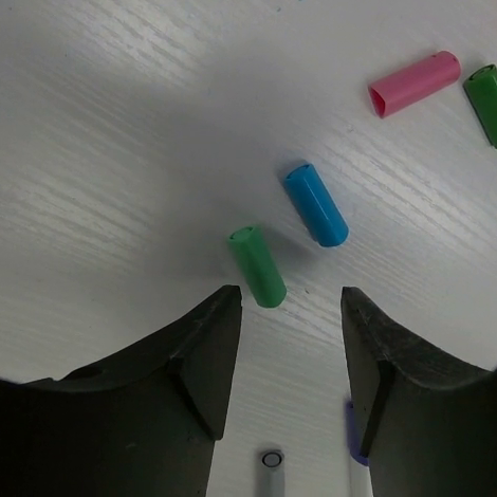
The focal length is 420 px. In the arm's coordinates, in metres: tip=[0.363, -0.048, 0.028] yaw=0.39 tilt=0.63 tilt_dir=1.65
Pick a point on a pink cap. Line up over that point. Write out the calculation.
Pink cap: at (426, 76)
Where the gripper would land: (285, 284)
Error right in the image ≈ 0.050 m
Error up in the image ≈ 0.075 m
Image right, in the arm's axes = (cos(yaw), sin(yaw)) = (cos(0.39), sin(0.39)) = (0.925, 0.380)
Image up, in the arm's axes = (-sin(yaw), cos(yaw)) = (-0.380, 0.925)
Move = error right × image right + error up × image up = 0.050 × (0.925, 0.380) + 0.075 × (-0.380, 0.925) = (0.018, 0.088) m
Goal = tip + move = (0.363, -0.048) + (0.018, 0.088) = (0.381, 0.040) m
Length of the move = √(0.018² + 0.088²) = 0.090 m
Lined up already (within 0.02 m)? 0.090 ≥ 0.02, so no
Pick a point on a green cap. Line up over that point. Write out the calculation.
Green cap: at (251, 251)
Where the gripper would land: (285, 284)
Error right in the image ≈ -0.012 m
Error up in the image ≈ 0.015 m
Image right, in the arm's axes = (cos(yaw), sin(yaw)) = (cos(0.39), sin(0.39)) = (0.925, 0.380)
Image up, in the arm's axes = (-sin(yaw), cos(yaw)) = (-0.380, 0.925)
Move = error right × image right + error up × image up = -0.012 × (0.925, 0.380) + 0.015 × (-0.380, 0.925) = (-0.017, 0.009) m
Goal = tip + move = (0.363, -0.048) + (-0.017, 0.009) = (0.346, -0.039) m
Length of the move = √((-0.017)² + 0.009²) = 0.019 m
Lined up already (within 0.02 m)? 0.019 < 0.02, so yes
